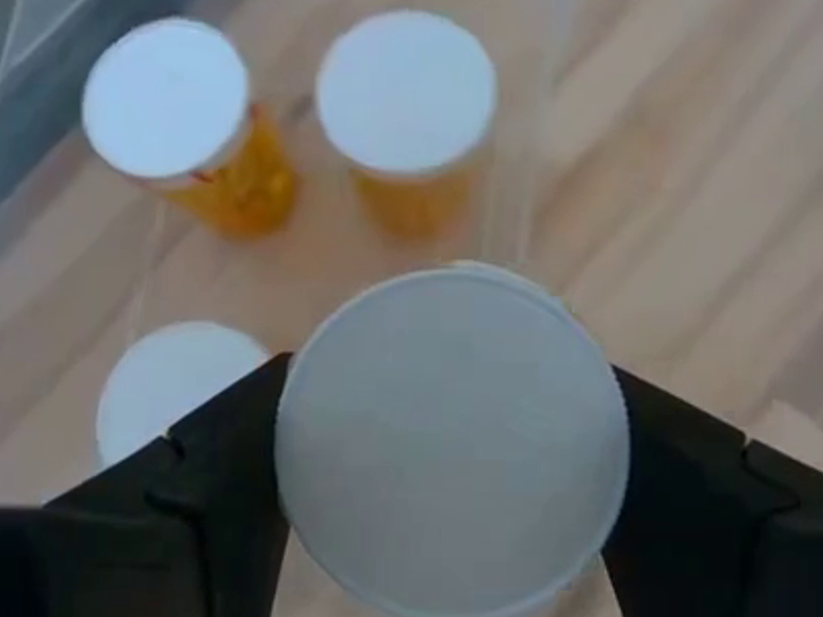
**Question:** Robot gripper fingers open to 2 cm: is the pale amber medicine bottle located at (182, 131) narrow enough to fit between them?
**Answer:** no

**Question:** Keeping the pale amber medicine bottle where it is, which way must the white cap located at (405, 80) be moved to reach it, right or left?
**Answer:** left

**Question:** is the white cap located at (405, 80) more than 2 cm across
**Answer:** yes

